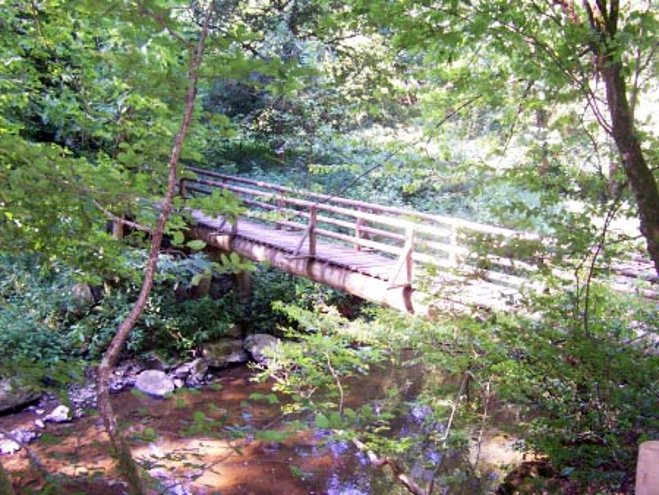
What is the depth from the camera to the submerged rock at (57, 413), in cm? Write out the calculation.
Edges: (43, 418), (70, 414)
True size across the view ≈ 32.9 cm
Size in the image = √((70 − 43)² + (418 − 414)²) = 27 px
Focal length ≈ 500 px
Depth = focal length × true size / size in the image = 500 × 32.9 / 27 = 609.3 cm
